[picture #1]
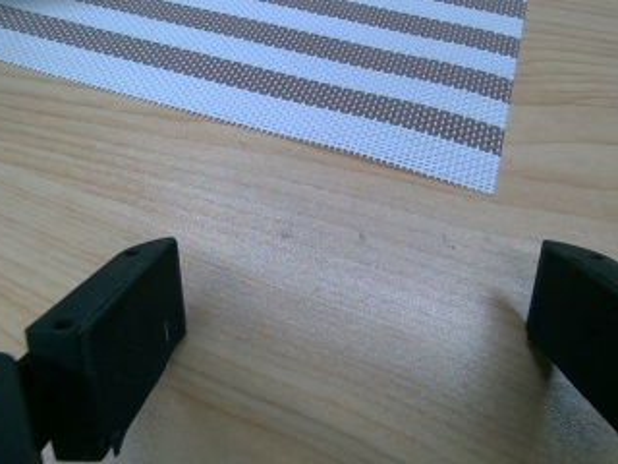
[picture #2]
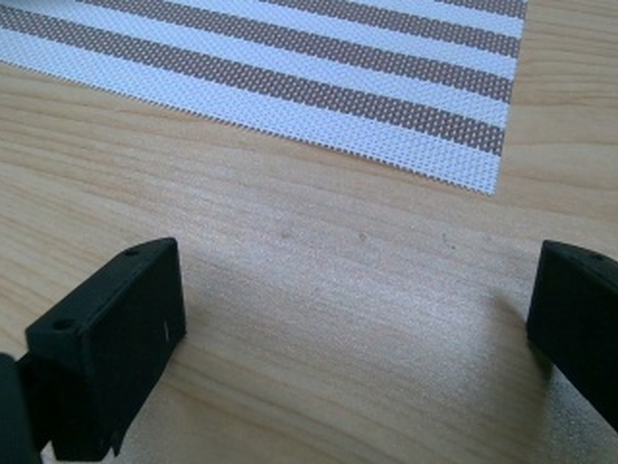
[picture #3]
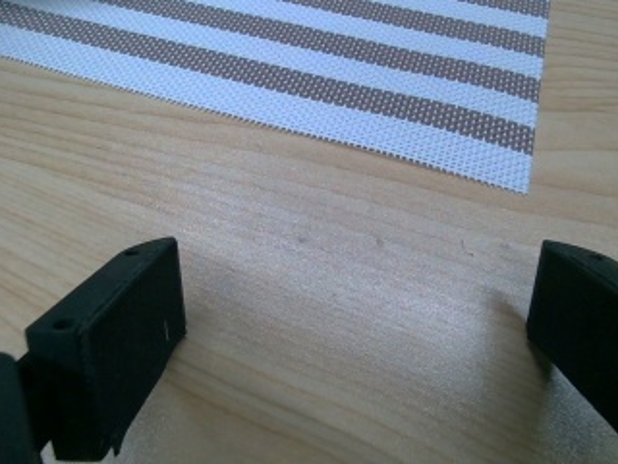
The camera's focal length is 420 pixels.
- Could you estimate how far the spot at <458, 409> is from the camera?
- 0.091 m
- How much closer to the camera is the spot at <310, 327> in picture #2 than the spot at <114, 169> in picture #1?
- 0.023 m
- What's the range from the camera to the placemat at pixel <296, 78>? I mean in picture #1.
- 0.140 m
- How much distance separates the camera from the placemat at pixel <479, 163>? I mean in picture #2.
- 0.123 m
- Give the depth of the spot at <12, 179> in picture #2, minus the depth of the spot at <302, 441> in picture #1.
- 0.034 m
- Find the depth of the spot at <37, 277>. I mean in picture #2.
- 0.108 m
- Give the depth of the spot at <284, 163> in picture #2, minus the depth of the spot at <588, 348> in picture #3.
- 0.052 m
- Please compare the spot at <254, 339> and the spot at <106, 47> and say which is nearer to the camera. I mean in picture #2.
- the spot at <254, 339>
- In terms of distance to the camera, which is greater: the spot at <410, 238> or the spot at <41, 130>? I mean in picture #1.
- the spot at <41, 130>
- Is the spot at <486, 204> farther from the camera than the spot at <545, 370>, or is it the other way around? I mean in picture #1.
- the spot at <486, 204>
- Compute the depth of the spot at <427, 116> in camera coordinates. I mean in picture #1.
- 0.131 m
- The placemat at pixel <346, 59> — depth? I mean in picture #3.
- 0.144 m
